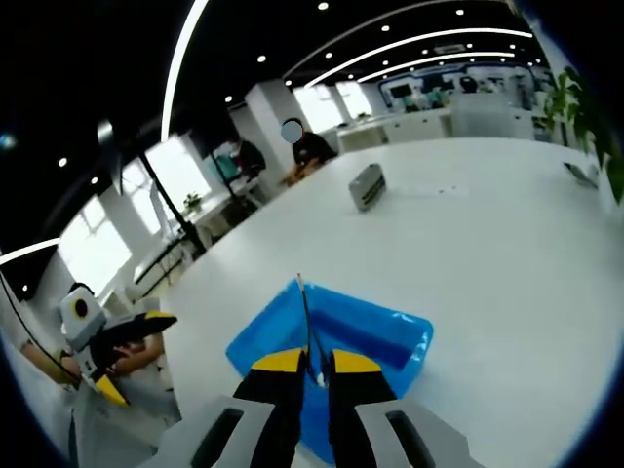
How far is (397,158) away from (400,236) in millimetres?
495

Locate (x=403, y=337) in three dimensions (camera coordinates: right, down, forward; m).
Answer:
(0.075, 0.075, 0.152)

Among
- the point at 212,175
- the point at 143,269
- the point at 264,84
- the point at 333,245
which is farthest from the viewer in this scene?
the point at 212,175

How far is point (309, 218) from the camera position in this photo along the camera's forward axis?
0.521m

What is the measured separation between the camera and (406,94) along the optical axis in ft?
11.139

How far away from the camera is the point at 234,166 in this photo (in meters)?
1.646

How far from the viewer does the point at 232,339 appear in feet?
0.908

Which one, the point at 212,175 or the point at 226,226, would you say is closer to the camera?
the point at 226,226

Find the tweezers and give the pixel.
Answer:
(311, 331)

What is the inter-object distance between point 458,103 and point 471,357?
147.8 cm

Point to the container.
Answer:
[384,331]

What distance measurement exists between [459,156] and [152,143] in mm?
4604

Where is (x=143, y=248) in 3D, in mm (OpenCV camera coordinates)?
(-3234, -27, 2936)

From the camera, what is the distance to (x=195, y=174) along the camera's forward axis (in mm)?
3424

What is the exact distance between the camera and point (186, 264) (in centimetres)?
193.4

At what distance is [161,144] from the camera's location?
9.285 feet

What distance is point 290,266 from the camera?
377mm

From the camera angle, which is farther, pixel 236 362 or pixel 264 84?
pixel 264 84

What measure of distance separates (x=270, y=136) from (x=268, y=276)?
4.109 metres
